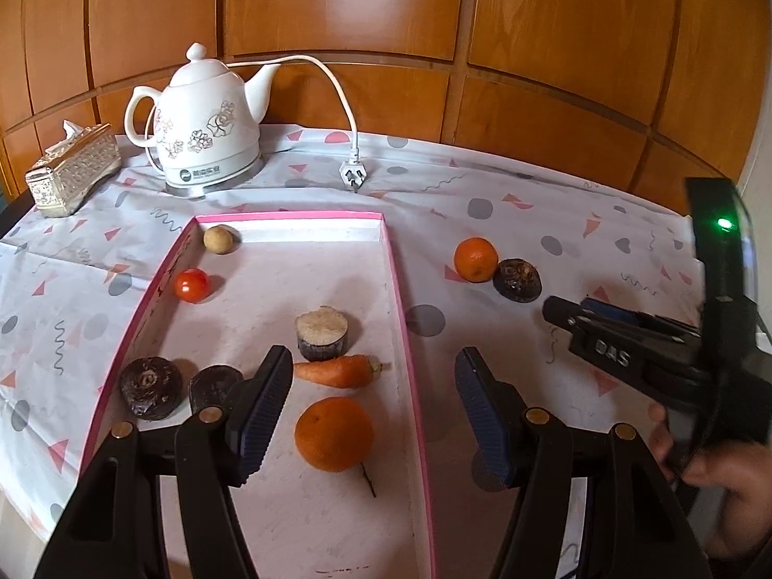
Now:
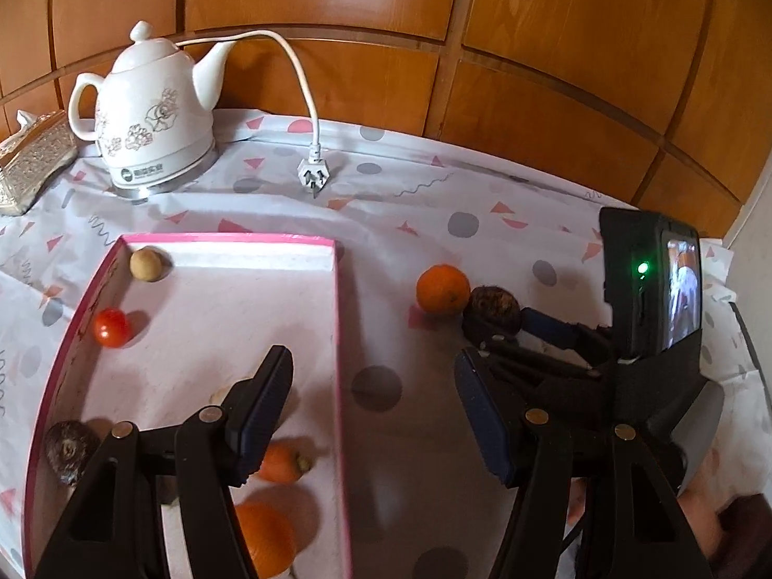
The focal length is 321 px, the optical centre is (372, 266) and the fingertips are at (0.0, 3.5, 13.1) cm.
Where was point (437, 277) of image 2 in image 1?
[471, 246]
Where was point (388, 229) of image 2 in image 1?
[419, 213]
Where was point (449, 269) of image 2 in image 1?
[481, 241]
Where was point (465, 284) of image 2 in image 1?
[494, 253]
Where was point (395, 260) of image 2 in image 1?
[428, 233]
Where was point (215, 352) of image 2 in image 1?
[289, 300]
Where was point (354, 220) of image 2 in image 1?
[393, 204]
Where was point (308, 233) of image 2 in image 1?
[360, 209]
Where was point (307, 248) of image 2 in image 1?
[360, 221]
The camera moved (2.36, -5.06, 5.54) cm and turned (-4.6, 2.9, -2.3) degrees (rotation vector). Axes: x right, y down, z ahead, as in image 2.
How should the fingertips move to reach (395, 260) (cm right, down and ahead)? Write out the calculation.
In image 1: (428, 233)
Lens distortion: small
Corrected for the turn = (428, 233) rotated by (4.6, -2.9, 2.3) degrees = (414, 209)
Parallax in y = 209 - 260 = -51 px
Pixels from centre = 209 - 266 = -57 px
Depth = (focal length * move down - pixels from centre * move ahead) / parallax = (321 * (-5.06) - (-57) * 5.54) / (-51) = (-1624.26 - (-315.78)) / (-51) = -1308.48 / (-51) = 25.7 cm
Right of the camera = (x - centre x) * depth / focal length = (395 - 372) * 25.7 / 321 = 1.8 cm
Down from the camera = (y - centre y) * depth / focal length = (260 - 266) * 25.7 / 321 = -0.5 cm
From the fingertips = (right, down, depth) - fingertips = (1.8, -0.5, 25.7) - (0.0, 3.5, 13.1) = (1.8, -4.0, 12.6) cm
If I closed now, would that point be between the fingertips? no
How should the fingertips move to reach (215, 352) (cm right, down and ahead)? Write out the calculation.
In image 1: (289, 300)
Lens distortion: too large to triangulate
Depth by eye ~ 18.1 cm
Right of the camera ~ -9.9 cm
Down from the camera ~ 5.5 cm
From the fingertips = (right, down, depth) - fingertips = (-9.9, 5.5, 18.1) - (0.0, 3.5, 13.1) = (-9.9, 2.0, 5.0) cm
If I closed now, would that point be between the fingertips? no
